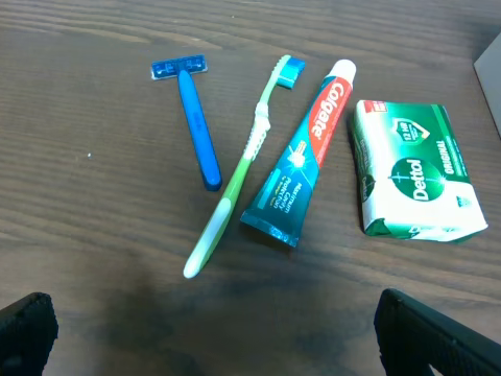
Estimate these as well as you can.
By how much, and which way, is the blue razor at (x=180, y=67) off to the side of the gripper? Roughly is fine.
About 20 mm to the left, I think.

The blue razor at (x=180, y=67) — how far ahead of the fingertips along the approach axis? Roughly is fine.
About 197 mm.

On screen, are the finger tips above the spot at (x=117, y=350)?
Yes.

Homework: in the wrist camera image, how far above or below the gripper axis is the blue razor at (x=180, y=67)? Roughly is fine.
Should be 42 mm up.

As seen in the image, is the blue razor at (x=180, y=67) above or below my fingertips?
The blue razor at (x=180, y=67) appears above the fingertips in the image.

